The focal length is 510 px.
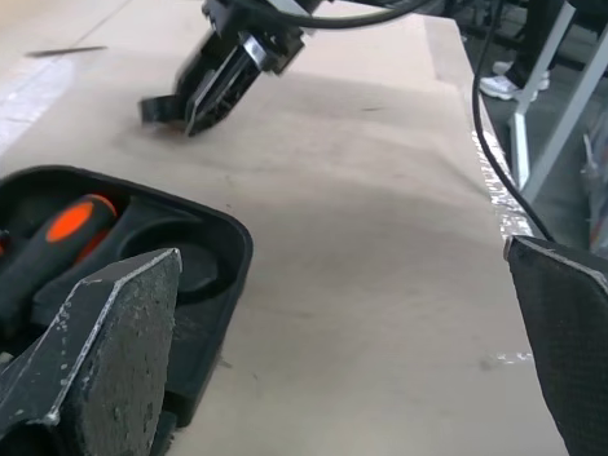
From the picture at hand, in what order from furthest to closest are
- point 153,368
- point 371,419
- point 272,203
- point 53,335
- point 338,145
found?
point 338,145, point 272,203, point 371,419, point 153,368, point 53,335

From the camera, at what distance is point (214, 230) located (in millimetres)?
255

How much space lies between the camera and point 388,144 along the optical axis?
0.391 meters

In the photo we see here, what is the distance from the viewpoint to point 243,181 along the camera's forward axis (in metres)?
0.326

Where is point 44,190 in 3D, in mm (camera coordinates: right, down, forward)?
(-137, -20, 267)

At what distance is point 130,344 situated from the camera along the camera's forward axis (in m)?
0.073

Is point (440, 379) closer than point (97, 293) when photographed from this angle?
No

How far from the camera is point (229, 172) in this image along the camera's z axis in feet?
1.089

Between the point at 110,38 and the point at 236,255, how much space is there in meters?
0.322

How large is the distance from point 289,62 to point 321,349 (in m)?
0.178

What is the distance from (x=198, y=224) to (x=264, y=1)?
0.429 ft

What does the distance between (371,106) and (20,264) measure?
30.3cm

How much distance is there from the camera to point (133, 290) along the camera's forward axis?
0.075m

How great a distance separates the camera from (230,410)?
0.665 ft

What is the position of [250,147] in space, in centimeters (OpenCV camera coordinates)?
(-3.7, -5.6, 35.7)

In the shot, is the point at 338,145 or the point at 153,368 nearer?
the point at 153,368

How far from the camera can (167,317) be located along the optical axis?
9.5 cm
